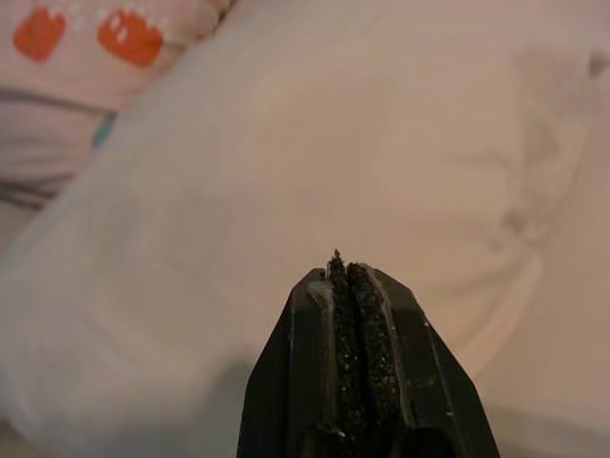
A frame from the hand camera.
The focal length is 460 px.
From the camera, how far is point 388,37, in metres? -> 0.343
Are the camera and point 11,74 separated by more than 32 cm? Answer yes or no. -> Yes
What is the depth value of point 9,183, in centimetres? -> 47.5
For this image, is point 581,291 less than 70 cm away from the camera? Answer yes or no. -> Yes
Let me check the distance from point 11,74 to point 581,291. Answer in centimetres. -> 56.2
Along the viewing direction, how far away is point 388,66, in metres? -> 0.324
